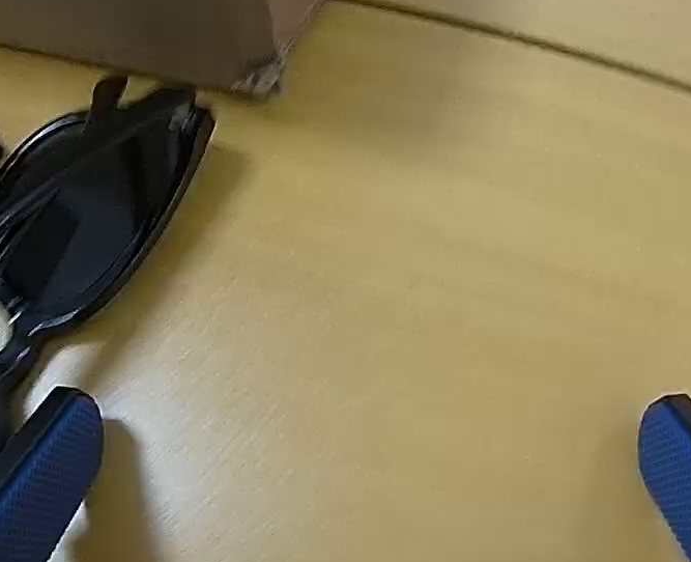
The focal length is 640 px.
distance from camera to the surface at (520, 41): 17.1 cm
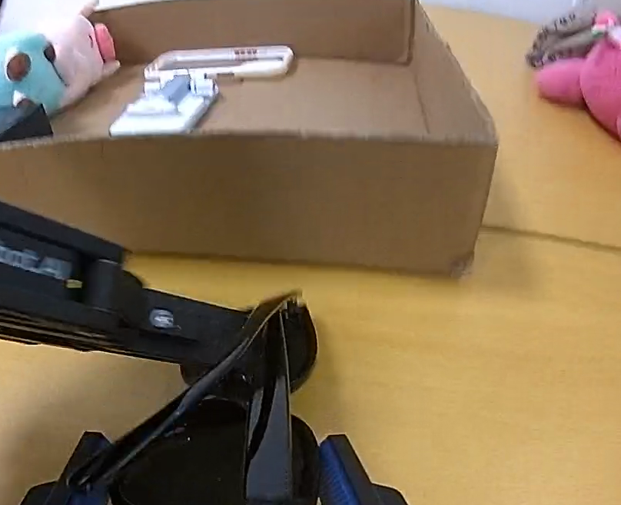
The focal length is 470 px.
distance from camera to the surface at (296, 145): 19.1 cm
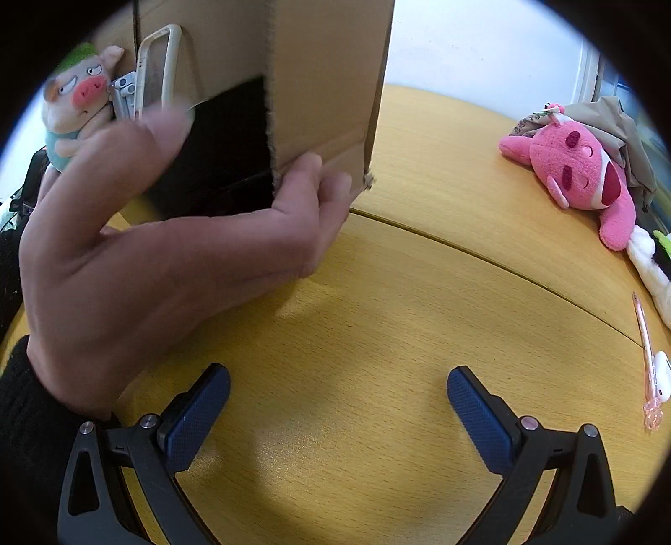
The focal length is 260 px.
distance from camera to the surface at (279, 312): 13.4 cm
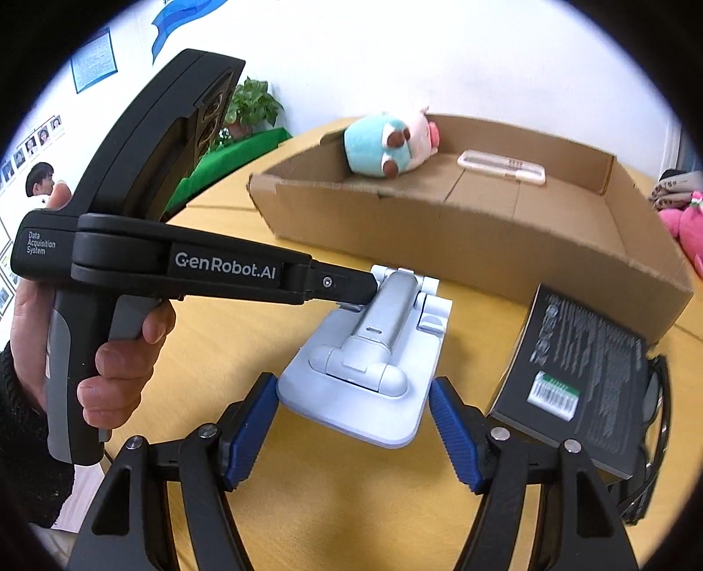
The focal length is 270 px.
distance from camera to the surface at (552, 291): 14.4 cm
